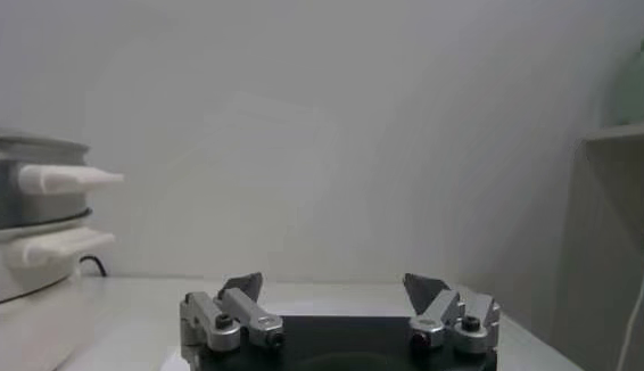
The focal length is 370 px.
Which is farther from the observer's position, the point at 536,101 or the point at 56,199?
the point at 536,101

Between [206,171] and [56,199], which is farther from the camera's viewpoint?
[206,171]

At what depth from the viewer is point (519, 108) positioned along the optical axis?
26.80 inches

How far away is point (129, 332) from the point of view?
1.456ft

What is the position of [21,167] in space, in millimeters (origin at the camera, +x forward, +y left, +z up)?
(295, 243, 14)

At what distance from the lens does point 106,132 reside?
64.6 cm

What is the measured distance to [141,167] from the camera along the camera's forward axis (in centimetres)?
65.1

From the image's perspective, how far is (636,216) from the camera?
28.24 inches

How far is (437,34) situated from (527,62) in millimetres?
172

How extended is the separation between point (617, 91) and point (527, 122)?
0.179m

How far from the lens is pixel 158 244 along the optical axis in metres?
0.660

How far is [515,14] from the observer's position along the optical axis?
2.183 ft

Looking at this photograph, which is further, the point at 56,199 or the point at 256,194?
the point at 256,194

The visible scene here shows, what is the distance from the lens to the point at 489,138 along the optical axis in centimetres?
68.2

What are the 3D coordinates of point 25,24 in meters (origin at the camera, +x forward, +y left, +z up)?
(0.633, 0.509, 0.276)

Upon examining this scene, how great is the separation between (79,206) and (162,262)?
32.4cm

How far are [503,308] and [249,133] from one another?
22.83 inches

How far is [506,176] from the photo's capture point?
690mm

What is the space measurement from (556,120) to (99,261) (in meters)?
0.871

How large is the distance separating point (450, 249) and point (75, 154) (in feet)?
1.980

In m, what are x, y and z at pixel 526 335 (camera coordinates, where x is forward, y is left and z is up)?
(0.473, -0.262, -0.192)
